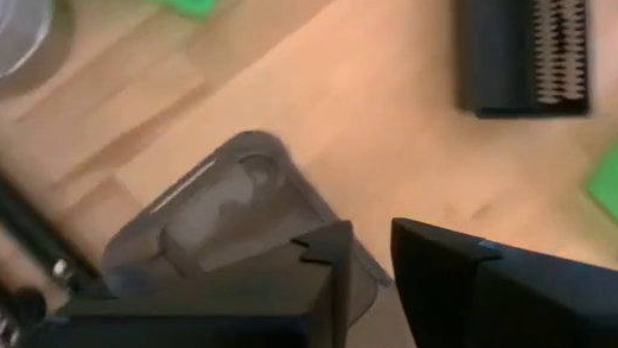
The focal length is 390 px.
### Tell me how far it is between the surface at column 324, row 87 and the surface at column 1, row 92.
Estimated: 253 mm.

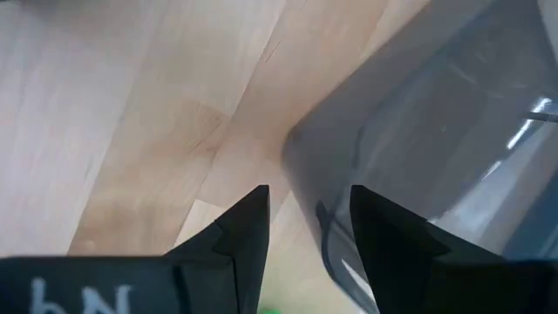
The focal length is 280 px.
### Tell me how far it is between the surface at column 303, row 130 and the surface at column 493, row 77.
Estimated: 127 mm.

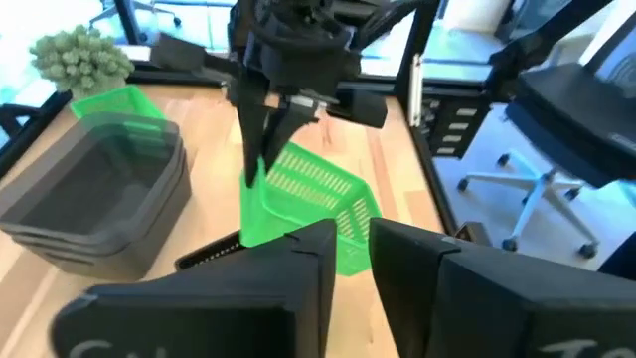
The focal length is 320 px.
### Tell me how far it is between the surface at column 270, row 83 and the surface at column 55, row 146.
Estimated: 368 mm.

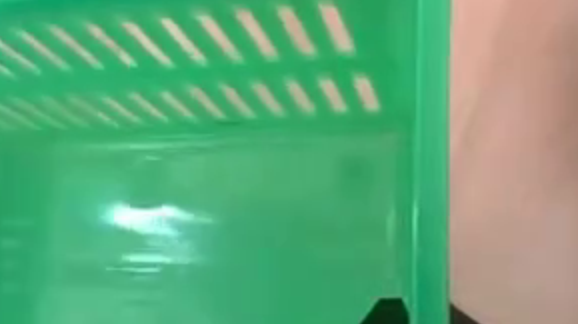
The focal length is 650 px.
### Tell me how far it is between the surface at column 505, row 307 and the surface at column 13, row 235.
Estimated: 129 mm.

